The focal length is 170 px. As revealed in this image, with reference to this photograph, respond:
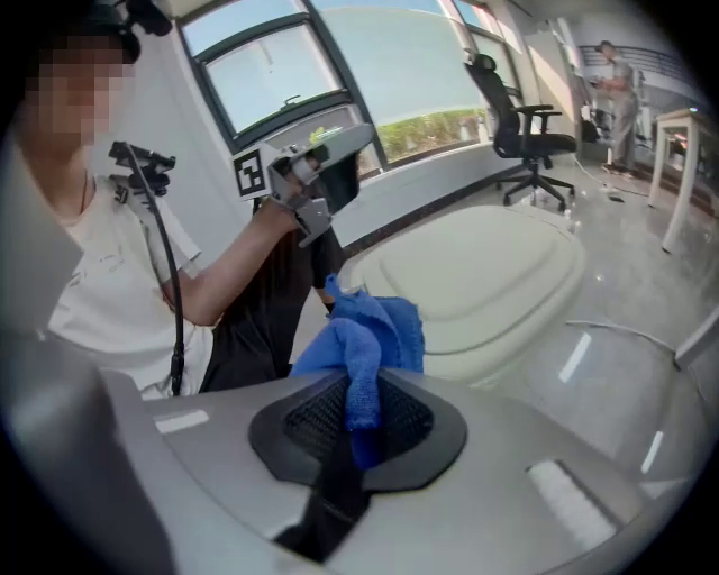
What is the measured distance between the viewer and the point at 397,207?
1.091 meters

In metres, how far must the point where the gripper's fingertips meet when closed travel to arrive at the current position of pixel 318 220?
0.188

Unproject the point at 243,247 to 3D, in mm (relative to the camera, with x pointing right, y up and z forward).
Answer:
(-189, 55, 232)

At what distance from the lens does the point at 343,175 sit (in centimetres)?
21.7

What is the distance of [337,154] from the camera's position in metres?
0.173

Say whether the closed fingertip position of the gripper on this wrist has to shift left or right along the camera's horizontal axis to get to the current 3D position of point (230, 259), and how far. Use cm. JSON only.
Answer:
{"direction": "left", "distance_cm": 20.9}

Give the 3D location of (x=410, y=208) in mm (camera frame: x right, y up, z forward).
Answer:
(336, 528, 1127)

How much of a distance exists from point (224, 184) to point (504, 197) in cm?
172.3

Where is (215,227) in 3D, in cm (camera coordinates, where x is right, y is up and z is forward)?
(-84.9, 31.6, 76.4)

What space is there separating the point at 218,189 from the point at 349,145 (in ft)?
3.229

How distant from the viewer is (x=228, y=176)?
673 mm

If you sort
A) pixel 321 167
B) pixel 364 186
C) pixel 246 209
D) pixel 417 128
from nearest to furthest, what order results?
pixel 321 167, pixel 246 209, pixel 364 186, pixel 417 128

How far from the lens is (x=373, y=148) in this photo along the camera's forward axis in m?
1.057

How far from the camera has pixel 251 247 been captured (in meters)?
0.233

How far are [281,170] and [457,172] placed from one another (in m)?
1.451

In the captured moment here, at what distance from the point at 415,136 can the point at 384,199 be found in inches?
31.04

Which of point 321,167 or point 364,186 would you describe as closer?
point 321,167

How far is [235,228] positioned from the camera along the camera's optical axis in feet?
2.674

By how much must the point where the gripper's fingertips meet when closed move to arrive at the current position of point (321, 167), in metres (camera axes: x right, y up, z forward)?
(-0.044, 0.193, 0.075)

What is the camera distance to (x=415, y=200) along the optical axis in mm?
1107

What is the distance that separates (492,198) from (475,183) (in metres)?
0.252

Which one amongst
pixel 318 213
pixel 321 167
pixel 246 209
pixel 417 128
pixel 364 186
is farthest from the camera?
pixel 417 128

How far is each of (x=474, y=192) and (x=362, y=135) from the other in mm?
1562

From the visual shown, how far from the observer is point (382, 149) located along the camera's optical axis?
3.508 feet

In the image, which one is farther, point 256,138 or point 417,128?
point 417,128

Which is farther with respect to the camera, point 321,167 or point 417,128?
point 417,128
